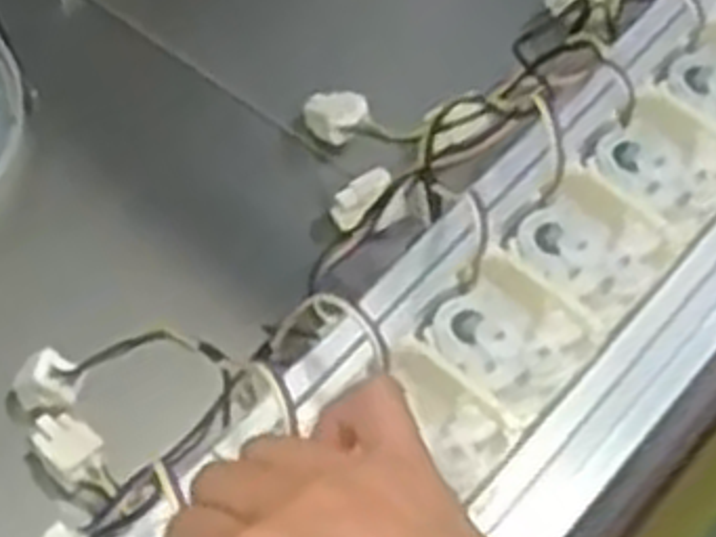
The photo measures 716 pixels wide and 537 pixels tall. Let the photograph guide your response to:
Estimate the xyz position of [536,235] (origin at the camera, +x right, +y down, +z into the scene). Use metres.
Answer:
(0.063, -0.012, 0.564)

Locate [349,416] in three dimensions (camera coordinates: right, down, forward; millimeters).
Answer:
(-3, 45, 465)

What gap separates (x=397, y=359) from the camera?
52.8 cm

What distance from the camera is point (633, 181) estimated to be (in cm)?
58.3

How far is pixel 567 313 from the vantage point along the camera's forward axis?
548mm

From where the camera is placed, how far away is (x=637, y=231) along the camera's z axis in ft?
1.874

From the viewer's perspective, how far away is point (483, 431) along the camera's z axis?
1.693 feet

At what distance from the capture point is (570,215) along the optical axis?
0.575 metres

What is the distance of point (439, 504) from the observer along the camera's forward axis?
0.423 metres

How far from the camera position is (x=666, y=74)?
0.617 meters

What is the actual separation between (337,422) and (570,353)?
0.356 ft

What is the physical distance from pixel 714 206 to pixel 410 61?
607mm

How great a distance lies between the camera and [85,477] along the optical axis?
630 mm

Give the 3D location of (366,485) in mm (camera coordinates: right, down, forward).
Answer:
(2, 59, 417)
